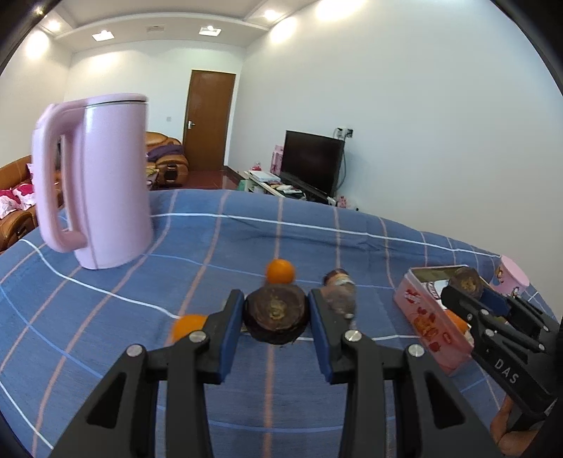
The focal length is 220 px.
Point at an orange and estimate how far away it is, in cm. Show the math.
Location: (280, 271)
Endpoints: (266, 271), (295, 271)
Span in pixels = 295 - 266 = 29 px
Real span ≈ 3.3 cm
Distance = focal length × real span / span in pixels = 220 × 3.3 / 29 = 25.0 cm
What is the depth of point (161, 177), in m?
2.68
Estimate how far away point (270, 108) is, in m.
2.49
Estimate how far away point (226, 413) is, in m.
0.12
